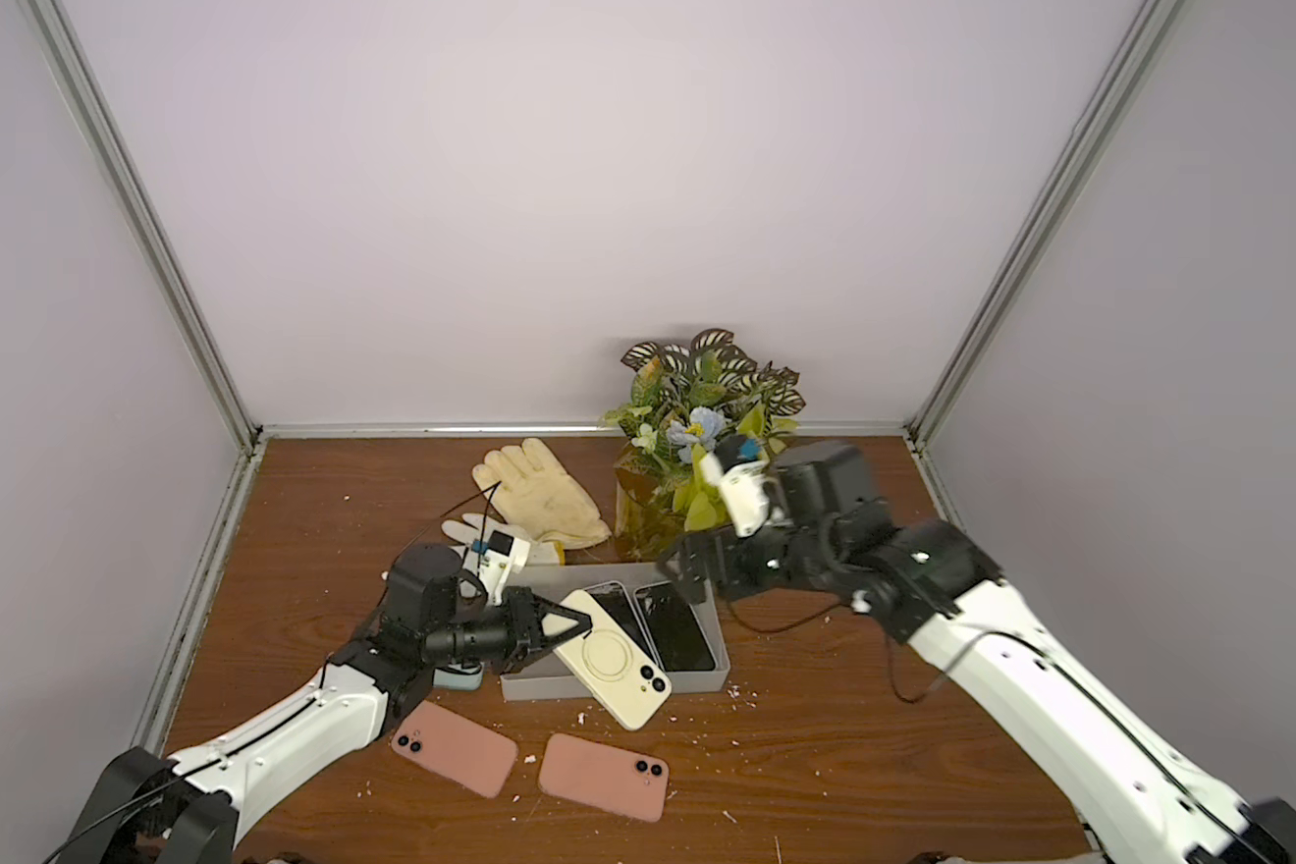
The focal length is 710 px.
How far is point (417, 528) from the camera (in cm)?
111.3
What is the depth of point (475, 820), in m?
0.84
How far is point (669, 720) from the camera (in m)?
0.91
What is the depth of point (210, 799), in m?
0.44
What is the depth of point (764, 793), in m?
0.86
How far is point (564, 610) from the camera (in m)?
0.78
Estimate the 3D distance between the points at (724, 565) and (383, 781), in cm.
51.0
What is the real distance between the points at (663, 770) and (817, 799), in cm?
18.6
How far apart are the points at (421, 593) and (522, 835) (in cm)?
37.1
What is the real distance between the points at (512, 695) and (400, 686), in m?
0.33
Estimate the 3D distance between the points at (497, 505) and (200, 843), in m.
0.74
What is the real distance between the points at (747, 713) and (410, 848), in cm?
44.6
